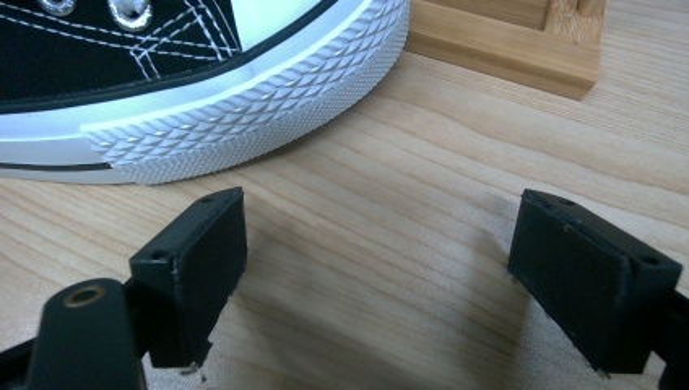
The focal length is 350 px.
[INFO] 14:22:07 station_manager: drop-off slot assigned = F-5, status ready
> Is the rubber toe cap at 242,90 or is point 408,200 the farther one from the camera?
Point 408,200.
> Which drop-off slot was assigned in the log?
F-5
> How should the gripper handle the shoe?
Grip it firmly by its sides and lift it slowly so it doesn't twist or slip.
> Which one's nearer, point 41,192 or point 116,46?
Point 116,46.
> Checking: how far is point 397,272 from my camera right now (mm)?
103 mm.
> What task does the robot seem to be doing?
It seems to be moving in to pick up or move a shoe.
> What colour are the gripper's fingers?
Black
